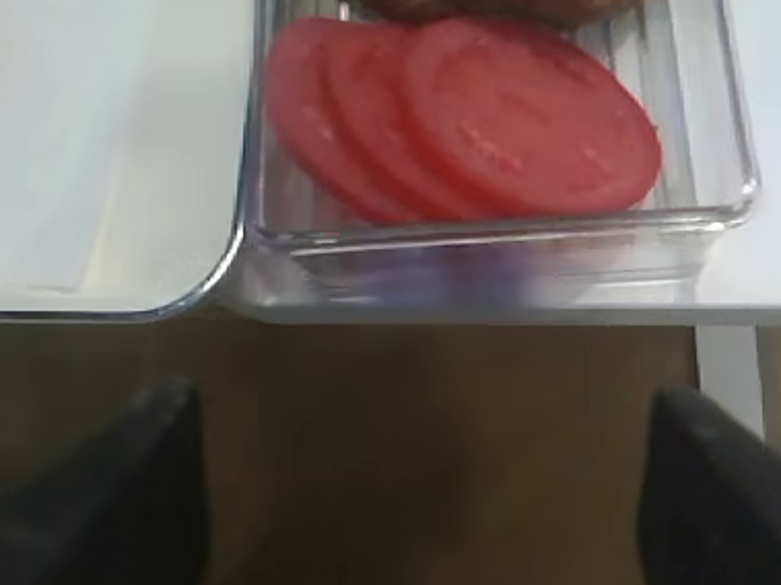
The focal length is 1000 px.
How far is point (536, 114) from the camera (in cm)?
29.1
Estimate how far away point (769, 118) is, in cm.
31.4
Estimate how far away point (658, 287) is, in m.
0.30
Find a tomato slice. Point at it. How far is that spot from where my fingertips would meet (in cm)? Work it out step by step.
Where the fingertips would meet: at (424, 461), depth ≈ 12.2 cm
Tomato slice: at (516, 112), depth ≈ 28.8 cm
Forward = object depth − fingertip depth = 28.8 − 12.2 = 16.6 cm
Right of the fingertips ≈ 2.6 cm
Down from the fingertips ≈ -6.6 cm
Straight-line distance = √(forward² + right² + down²) = √(16.6² + 2.6² + (-6.6)²) = 18.1 cm
